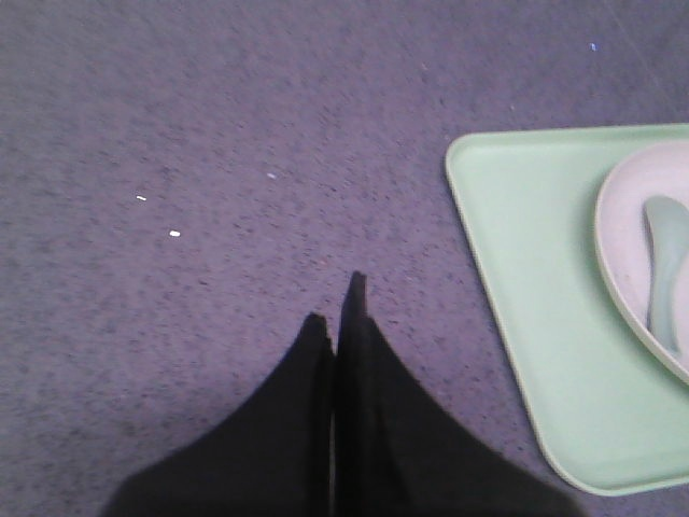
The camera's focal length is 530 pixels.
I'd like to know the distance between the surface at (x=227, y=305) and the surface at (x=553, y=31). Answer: Estimated: 43.6 cm.
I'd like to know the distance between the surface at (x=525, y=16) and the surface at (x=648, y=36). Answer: Estimated: 13.4 cm.
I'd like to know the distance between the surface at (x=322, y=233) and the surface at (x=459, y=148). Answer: Estimated: 13.8 cm.
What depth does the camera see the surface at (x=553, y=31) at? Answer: Depth: 54.7 cm.
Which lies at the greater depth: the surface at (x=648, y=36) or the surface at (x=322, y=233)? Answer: That's the surface at (x=648, y=36).
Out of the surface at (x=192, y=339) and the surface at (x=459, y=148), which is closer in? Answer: The surface at (x=192, y=339) is the nearer one.
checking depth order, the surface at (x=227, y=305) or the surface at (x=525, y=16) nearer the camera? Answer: Pretty sure it's the surface at (x=227, y=305).
